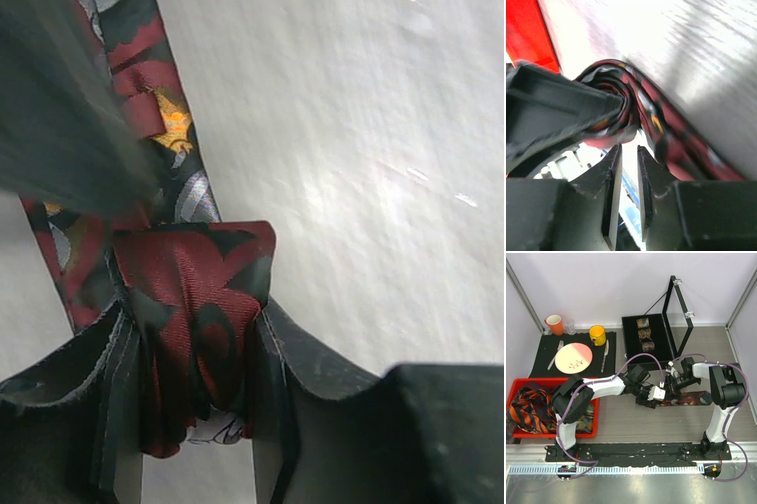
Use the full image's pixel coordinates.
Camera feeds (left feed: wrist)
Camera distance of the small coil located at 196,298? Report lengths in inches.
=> ~4.4 in.
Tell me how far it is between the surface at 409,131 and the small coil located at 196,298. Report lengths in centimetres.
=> ~9.6 cm.
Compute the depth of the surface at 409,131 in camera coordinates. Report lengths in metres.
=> ~0.160 m.
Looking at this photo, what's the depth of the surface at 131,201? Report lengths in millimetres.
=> ~117 mm.
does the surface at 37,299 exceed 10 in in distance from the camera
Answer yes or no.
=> No.
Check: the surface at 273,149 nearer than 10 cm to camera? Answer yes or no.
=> No.
